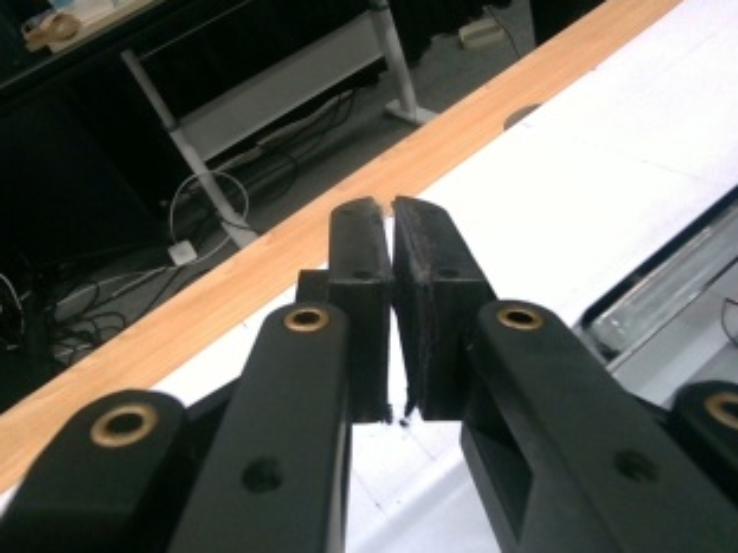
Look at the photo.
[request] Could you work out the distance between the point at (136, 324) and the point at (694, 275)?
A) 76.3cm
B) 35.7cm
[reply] B) 35.7cm
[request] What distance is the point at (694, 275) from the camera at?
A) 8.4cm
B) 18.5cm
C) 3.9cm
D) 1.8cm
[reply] B) 18.5cm
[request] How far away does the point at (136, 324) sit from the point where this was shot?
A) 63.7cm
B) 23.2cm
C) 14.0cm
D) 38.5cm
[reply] D) 38.5cm
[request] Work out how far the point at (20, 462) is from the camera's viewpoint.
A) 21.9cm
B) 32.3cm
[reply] B) 32.3cm
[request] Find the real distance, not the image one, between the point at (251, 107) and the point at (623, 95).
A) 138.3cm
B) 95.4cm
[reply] A) 138.3cm
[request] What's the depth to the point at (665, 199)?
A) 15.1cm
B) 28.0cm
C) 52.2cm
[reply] B) 28.0cm
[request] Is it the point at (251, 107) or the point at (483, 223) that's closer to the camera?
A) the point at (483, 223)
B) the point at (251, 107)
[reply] A) the point at (483, 223)
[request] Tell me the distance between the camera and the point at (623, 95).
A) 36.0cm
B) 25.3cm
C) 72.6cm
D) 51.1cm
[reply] A) 36.0cm
